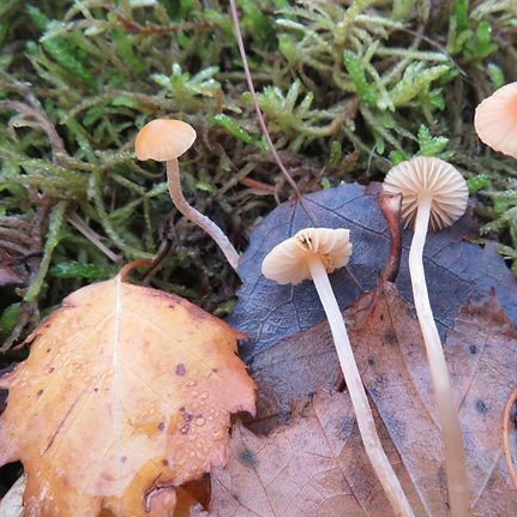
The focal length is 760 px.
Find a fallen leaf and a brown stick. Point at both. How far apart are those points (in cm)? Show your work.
Fallen leaf: pixel (362, 270), depth ≈ 12.5 cm
Brown stick: pixel (395, 233), depth ≈ 12.3 cm
Difference across the image ≈ 0.8 cm
Depth difference = 12.5 - 12.3 = 0.2 cm
Straight-line distance = √(difference across the image² + depth difference²) = √(0.8² + 0.2²) = 0.8 cm
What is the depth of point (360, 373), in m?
0.113
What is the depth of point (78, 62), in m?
0.143
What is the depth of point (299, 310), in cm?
12.2
